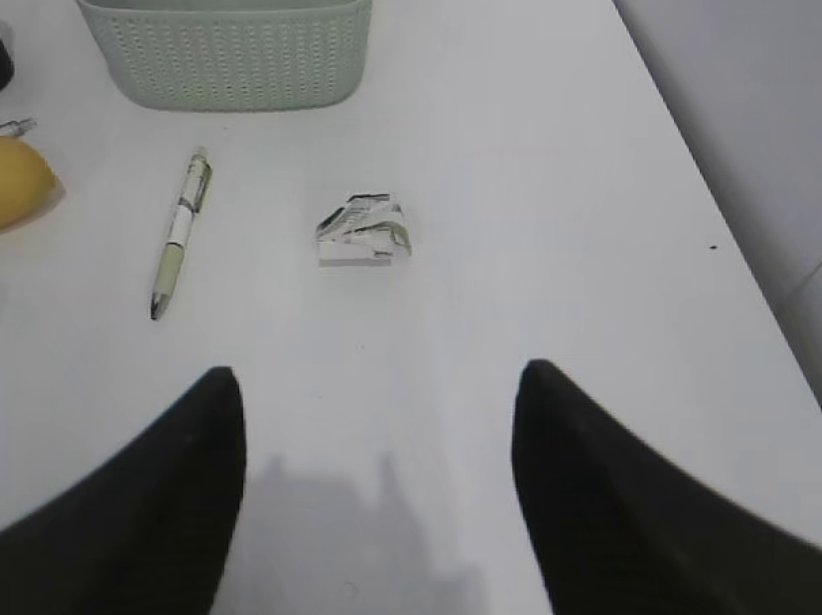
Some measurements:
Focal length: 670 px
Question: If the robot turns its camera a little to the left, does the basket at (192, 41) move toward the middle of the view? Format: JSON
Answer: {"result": "yes"}

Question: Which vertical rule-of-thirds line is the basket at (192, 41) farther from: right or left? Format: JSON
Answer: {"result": "right"}

